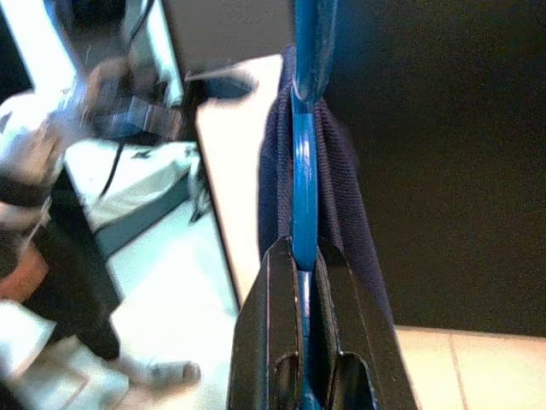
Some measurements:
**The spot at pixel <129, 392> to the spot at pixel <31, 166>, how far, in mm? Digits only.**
988

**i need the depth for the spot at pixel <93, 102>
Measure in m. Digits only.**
0.245

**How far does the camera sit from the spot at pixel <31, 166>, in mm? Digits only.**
301

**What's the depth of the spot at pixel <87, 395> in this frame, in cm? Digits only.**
105.1

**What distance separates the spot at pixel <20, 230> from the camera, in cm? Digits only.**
32.9

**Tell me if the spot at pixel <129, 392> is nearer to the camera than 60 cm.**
no

